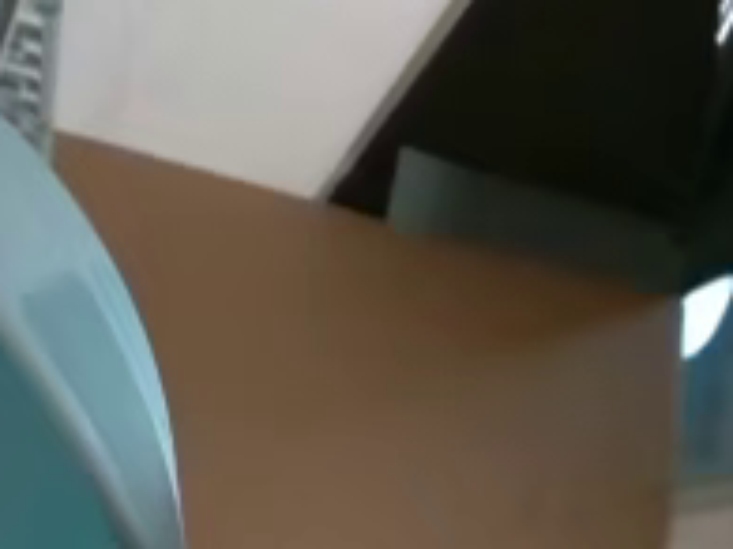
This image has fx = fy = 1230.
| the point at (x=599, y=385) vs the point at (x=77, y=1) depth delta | 0.3 m |
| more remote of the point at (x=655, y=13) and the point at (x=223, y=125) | the point at (x=655, y=13) |
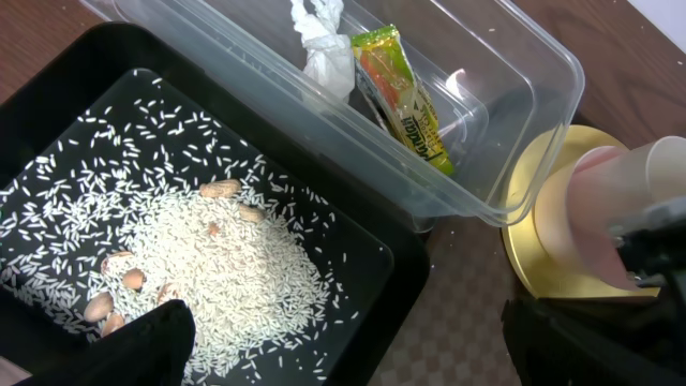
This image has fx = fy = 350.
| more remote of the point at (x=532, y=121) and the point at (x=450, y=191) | the point at (x=532, y=121) |
